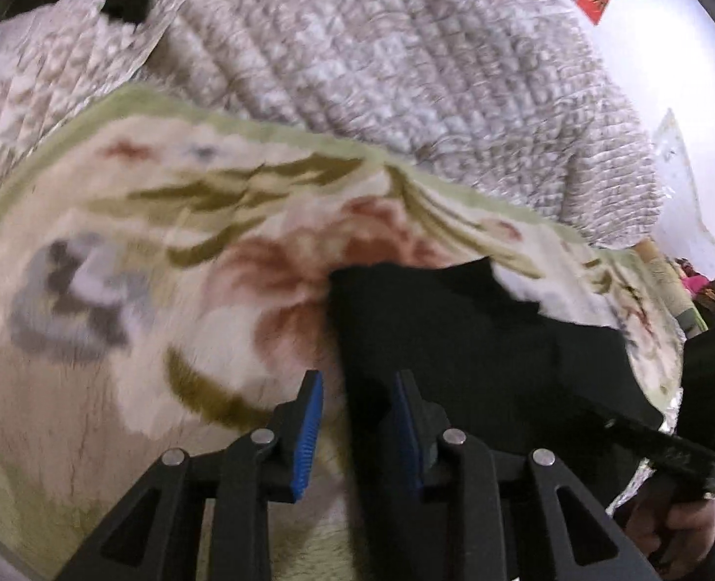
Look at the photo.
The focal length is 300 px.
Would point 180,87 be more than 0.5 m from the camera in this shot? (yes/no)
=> no
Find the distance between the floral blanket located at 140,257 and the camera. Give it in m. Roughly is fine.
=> 0.15 m from the camera.
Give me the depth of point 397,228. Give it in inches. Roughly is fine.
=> Maybe 10 in.
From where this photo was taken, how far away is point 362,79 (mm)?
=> Roughly 372 mm from the viewpoint.
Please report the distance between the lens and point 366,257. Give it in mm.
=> It's roughly 225 mm from the lens.
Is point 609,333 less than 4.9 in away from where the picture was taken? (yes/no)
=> no
